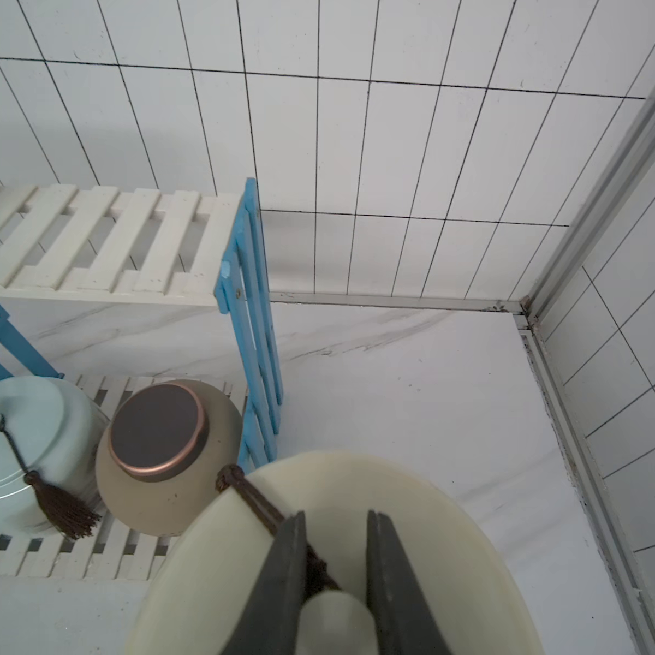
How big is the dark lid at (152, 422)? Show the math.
Physical span ~ 7.2 cm
Opposite edges: (136, 394), (181, 470)
Span in the image = sqrt((181 - 136)**2 + (470 - 394)**2) = 88 px
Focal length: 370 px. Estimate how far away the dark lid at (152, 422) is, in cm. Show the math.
Depth = focal length * physical span / span in the image = 370 * 7.2 / 88 = 30.3 cm
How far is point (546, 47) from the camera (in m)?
0.375
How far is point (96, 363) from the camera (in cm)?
51.5
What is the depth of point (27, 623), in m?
0.341
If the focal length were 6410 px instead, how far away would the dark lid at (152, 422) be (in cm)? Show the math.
Depth = focal length * physical span / span in the image = 6410 * 7.2 / 88 = 524.5 cm
